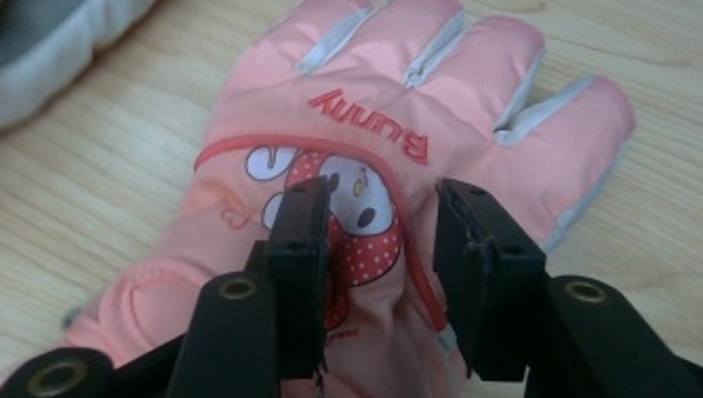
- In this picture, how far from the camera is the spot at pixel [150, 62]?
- About 159 millimeters from the camera.
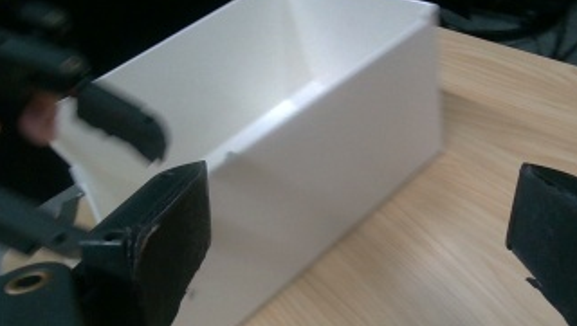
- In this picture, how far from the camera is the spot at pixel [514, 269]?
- About 273 millimeters from the camera.
